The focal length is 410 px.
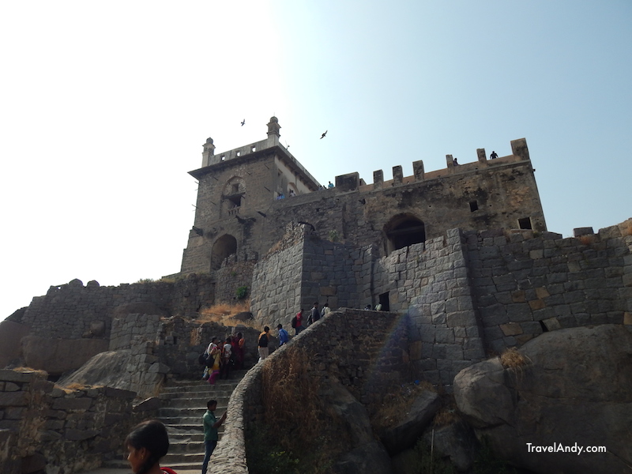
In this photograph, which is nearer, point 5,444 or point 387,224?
point 5,444

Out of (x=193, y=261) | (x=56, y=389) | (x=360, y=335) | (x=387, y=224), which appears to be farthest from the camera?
(x=193, y=261)

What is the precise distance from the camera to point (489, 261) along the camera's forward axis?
11.6 meters

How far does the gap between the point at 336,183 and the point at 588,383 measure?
1808cm

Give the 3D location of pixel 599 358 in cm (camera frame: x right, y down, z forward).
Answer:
(611, 262, 893)

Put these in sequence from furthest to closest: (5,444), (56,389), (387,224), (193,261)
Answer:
1. (193,261)
2. (387,224)
3. (56,389)
4. (5,444)

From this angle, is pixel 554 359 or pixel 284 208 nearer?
pixel 554 359

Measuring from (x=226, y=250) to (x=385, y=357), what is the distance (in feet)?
64.6

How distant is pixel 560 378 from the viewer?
8969 millimetres

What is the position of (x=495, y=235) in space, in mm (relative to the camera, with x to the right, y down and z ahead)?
(5154, -34, 11867)

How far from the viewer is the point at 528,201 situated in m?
19.9

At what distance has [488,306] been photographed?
36.4 ft

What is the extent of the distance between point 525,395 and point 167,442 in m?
8.51

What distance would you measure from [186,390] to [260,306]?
255 inches

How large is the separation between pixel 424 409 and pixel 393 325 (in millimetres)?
2714

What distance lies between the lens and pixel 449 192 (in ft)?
71.3

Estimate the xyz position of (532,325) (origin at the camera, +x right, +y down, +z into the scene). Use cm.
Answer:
(547, 222, 1045)

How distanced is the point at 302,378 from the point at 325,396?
754 millimetres

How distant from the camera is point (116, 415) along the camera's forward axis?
8594 mm

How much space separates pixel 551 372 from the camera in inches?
359

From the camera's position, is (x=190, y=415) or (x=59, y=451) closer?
(x=59, y=451)

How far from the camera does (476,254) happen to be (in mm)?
11828

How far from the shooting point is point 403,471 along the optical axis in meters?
8.89
